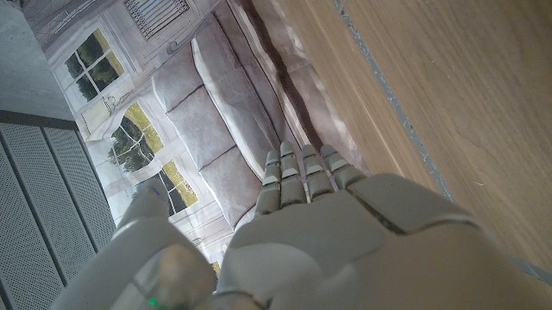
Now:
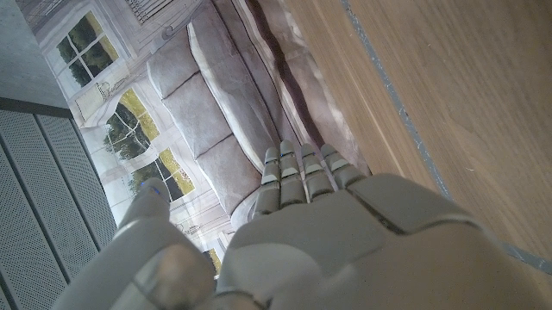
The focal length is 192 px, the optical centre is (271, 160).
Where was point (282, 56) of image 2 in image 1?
[284, 68]
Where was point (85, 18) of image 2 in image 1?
[93, 35]
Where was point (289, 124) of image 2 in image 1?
[292, 134]
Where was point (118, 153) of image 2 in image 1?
[122, 166]
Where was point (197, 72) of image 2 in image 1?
[201, 86]
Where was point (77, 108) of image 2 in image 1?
[83, 121]
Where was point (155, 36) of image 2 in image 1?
[160, 51]
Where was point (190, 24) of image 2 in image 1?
[194, 39]
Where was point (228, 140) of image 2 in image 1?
[231, 152]
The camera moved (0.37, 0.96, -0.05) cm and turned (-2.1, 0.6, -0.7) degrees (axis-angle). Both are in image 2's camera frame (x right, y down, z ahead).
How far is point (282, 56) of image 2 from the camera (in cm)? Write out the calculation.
Match in image 1: (284, 68)
Lens distortion: small, but non-square pixels can throw off triangulation
Estimated depth ≈ 56.2 cm
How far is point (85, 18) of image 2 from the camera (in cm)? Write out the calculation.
Match in image 1: (93, 35)
Lens distortion: small, but non-square pixels can throw off triangulation
Estimated depth ≈ 65.4 cm
